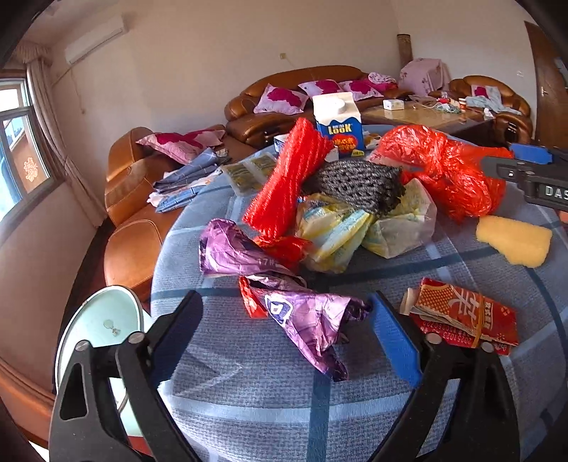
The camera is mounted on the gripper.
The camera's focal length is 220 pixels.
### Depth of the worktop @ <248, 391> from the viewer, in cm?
It's about 11.2 cm away.

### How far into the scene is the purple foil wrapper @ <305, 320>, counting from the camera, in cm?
Depth: 11.1 cm.

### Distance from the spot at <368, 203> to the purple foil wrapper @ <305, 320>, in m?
They're about 0.091 m apart.

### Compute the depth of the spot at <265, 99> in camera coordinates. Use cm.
194.7 cm or so.

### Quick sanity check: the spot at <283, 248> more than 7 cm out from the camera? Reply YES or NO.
YES

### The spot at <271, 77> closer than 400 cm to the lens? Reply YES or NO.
YES

